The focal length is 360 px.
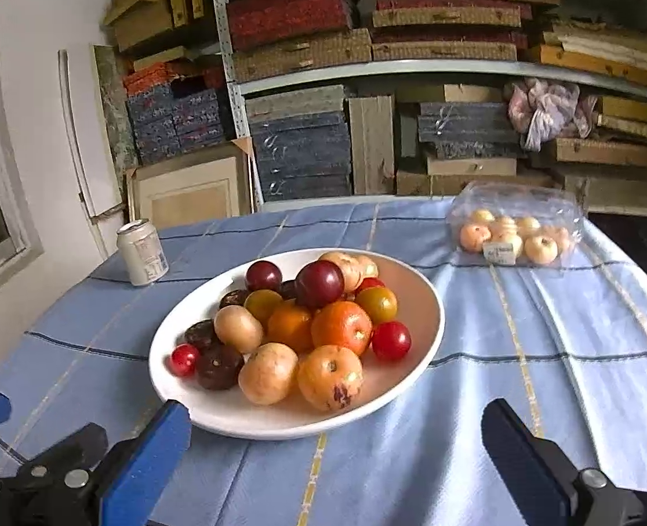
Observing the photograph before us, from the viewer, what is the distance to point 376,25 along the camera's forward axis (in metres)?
1.065

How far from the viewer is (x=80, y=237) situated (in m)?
1.298

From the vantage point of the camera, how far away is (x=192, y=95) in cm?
140.3

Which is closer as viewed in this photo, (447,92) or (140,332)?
(140,332)

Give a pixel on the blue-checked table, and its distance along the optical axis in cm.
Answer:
(457, 503), 15.9 cm

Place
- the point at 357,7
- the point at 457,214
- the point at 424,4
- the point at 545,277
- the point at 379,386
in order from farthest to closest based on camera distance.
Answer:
1. the point at 357,7
2. the point at 424,4
3. the point at 457,214
4. the point at 545,277
5. the point at 379,386

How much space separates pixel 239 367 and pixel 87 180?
151.5 centimetres

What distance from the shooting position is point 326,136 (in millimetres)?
1341

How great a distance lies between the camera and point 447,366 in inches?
10.36

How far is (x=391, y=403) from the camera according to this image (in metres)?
0.241

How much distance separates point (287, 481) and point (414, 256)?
0.319 meters

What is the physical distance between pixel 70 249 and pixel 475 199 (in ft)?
4.972

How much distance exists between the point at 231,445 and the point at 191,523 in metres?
0.067

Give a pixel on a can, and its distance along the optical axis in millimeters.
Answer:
(142, 253), 471 millimeters

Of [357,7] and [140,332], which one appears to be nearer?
[140,332]

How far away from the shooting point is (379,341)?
262 millimetres

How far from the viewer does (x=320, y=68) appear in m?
1.194

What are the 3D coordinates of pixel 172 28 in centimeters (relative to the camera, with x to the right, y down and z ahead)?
(-68.0, -108.2, 125.2)

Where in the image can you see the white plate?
(416,352)

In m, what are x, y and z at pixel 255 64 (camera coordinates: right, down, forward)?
(-0.263, -0.776, 1.218)
